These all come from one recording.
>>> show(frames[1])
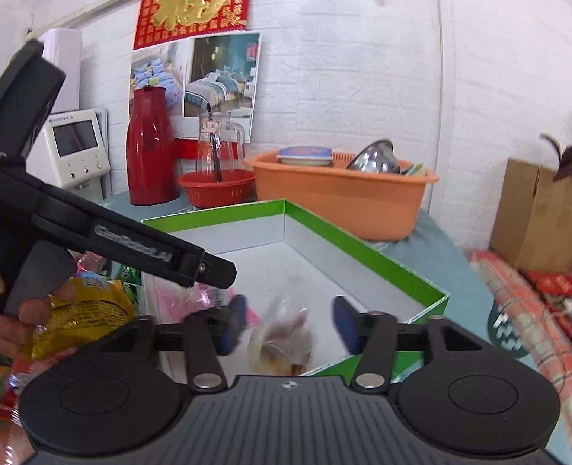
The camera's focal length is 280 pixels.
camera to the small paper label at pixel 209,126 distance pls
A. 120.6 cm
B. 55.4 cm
B.
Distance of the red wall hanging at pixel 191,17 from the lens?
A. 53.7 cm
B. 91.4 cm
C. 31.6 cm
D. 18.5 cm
A.
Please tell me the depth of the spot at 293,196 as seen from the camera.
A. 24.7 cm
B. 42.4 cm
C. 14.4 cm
B.
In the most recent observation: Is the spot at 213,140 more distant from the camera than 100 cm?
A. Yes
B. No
B.
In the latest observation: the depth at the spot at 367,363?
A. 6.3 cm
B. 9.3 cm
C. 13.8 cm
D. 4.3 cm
A.
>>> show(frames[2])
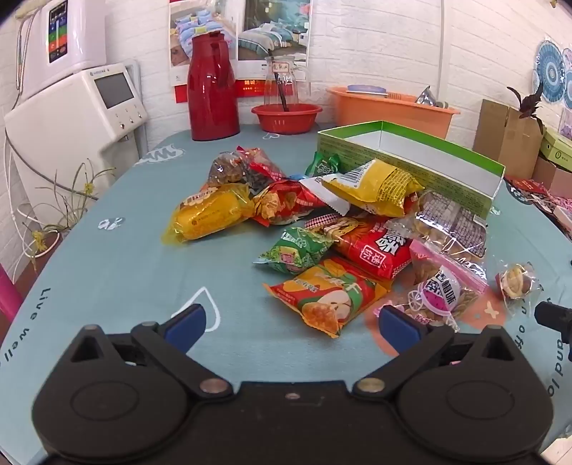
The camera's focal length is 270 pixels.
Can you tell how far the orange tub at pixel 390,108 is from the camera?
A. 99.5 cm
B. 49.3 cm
B.
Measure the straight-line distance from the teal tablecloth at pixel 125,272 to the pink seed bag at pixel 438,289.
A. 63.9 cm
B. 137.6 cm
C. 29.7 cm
C.
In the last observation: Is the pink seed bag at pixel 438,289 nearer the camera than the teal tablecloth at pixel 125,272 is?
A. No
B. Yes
B.
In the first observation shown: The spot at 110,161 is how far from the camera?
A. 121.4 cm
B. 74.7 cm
B.
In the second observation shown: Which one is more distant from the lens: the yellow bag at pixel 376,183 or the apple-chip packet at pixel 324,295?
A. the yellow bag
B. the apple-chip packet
A.
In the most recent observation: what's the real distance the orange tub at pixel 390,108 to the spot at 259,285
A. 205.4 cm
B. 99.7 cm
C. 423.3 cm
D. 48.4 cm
D.
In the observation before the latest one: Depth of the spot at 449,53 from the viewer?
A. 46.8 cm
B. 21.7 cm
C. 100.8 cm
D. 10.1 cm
A.
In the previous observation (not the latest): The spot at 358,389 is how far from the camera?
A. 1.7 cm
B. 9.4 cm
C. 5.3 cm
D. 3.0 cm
C.
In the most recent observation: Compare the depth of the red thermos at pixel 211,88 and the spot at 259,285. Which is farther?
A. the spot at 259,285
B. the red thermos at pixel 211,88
B.
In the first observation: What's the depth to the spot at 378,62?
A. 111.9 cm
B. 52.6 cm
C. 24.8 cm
B.
